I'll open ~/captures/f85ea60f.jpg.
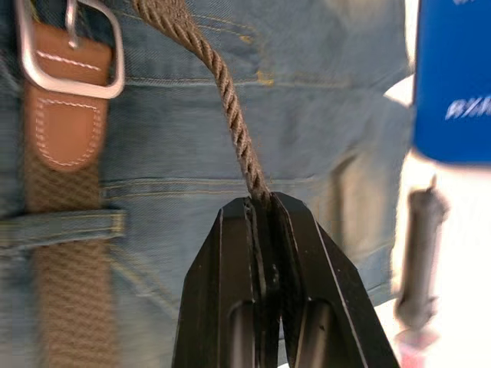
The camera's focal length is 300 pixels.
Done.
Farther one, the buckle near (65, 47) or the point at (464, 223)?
My answer is the point at (464, 223).

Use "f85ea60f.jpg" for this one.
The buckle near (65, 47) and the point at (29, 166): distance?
Just about 4.9 centimeters.

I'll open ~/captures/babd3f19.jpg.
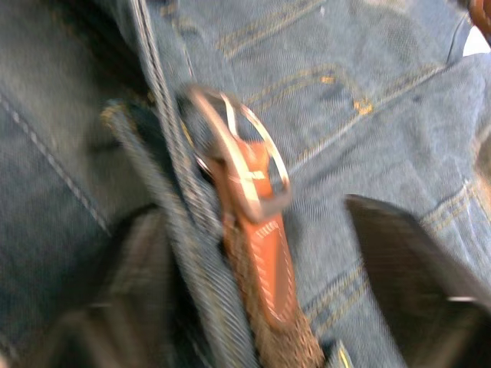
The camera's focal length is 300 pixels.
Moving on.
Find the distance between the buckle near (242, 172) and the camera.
The buckle near (242, 172) sits about 8.5 centimeters away.

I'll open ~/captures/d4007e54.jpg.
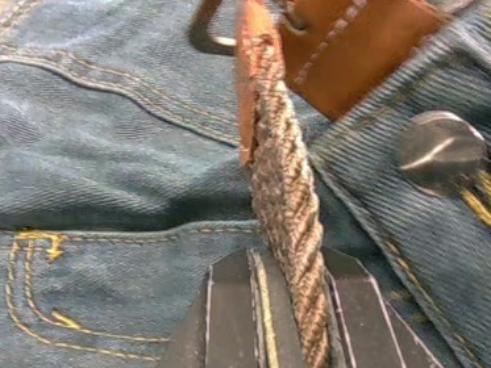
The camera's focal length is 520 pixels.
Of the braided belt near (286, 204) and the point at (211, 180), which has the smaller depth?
That would be the braided belt near (286, 204).

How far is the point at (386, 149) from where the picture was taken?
The depth is 10.4 centimeters.

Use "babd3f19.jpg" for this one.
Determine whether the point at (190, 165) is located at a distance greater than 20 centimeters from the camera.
No.

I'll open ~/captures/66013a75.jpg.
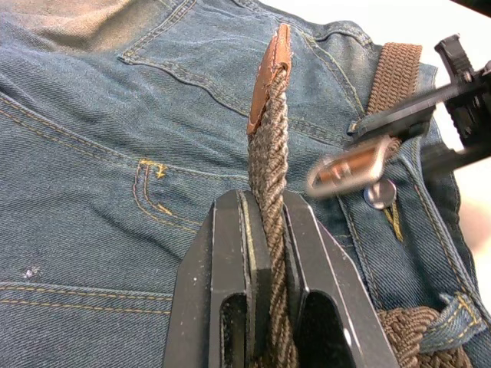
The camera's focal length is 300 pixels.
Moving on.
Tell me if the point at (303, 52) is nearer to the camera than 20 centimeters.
No.

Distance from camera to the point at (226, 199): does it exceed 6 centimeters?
Yes.

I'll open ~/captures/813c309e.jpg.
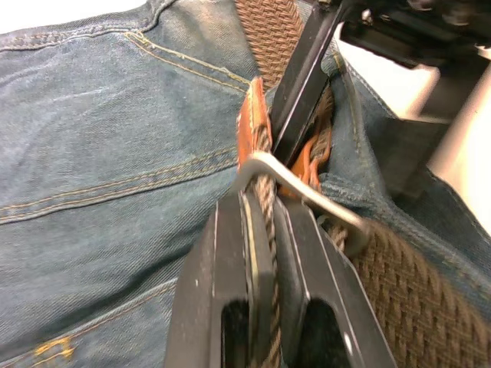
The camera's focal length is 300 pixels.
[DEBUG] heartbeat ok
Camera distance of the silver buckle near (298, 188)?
The depth is 8.4 centimeters.

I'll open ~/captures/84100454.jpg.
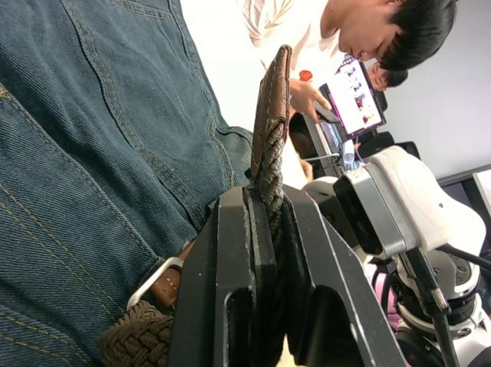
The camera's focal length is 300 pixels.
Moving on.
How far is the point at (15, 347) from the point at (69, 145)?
About 9.8 centimeters, straight-line.

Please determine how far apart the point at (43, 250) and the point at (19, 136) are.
That's roughly 5.8 centimeters.

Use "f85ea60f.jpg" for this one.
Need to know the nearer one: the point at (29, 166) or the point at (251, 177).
Pretty sure it's the point at (251, 177).

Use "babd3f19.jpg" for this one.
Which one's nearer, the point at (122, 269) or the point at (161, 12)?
The point at (122, 269) is closer to the camera.

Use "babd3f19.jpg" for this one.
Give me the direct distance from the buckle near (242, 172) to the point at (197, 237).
Close to 2.1 centimeters.

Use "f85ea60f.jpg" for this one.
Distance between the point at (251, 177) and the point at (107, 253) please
Just about 9.8 centimeters.

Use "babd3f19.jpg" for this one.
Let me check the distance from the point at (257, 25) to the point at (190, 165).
Straight line: 12.4 centimeters.

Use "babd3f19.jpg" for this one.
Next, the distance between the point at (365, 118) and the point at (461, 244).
That's roughly 9.7 centimeters.

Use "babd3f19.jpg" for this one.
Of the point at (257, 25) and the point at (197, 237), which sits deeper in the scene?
I think the point at (257, 25).

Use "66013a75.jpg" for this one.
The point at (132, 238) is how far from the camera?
16.2 centimeters from the camera.

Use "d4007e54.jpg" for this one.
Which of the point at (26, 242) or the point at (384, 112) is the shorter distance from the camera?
The point at (384, 112) is nearer the lens.

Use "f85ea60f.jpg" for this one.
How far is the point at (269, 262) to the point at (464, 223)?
Close to 56.6 centimeters.

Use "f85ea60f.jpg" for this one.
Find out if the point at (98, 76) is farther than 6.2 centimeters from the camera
Yes.

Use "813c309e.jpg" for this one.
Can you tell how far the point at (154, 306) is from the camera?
Maybe 14.4 centimeters.

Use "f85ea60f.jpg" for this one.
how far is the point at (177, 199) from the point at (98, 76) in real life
Close to 8.5 centimeters.

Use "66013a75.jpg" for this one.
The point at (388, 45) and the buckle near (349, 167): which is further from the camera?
The point at (388, 45) is further.

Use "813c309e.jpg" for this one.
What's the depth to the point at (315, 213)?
Roughly 8.7 centimeters.

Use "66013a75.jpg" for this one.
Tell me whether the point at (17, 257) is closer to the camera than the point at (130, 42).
Yes.

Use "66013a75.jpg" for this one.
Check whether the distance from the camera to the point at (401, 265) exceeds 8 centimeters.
Yes.

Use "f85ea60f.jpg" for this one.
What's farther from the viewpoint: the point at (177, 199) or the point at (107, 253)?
That would be the point at (177, 199).

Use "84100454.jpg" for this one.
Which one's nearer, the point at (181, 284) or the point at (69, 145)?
The point at (181, 284), I think.

